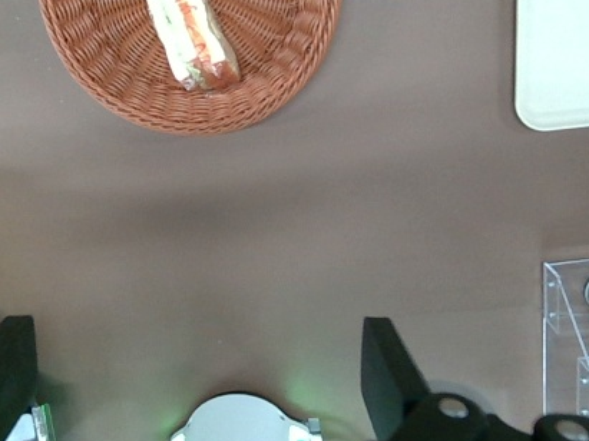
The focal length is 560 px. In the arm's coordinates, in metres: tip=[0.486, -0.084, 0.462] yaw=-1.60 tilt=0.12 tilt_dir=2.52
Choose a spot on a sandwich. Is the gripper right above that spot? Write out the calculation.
Sandwich: pixel (189, 16)
Going straight down, the gripper lands at: (258, 88)
Gap right in the picture ≈ -0.060 m
Gap up in the picture ≈ 0.075 m
Picture right, in the arm's axes = (cos(yaw), sin(yaw)) = (cos(-1.60), sin(-1.60)) = (-0.029, -1.000)
Picture up, in the arm's axes = (-sin(yaw), cos(yaw)) = (1.000, -0.029)
Move = gap right × picture right + gap up × picture up = -0.060 × (-0.029, -1.000) + 0.075 × (1.000, -0.029) = (0.077, 0.058) m
New position = tip + move = (0.486, -0.084) + (0.077, 0.058) = (0.563, -0.026) m
Length of the move = √(0.077² + 0.058²) = 0.096 m
Lined up (within 0.02 m)? 0.096 ≥ 0.02, so no
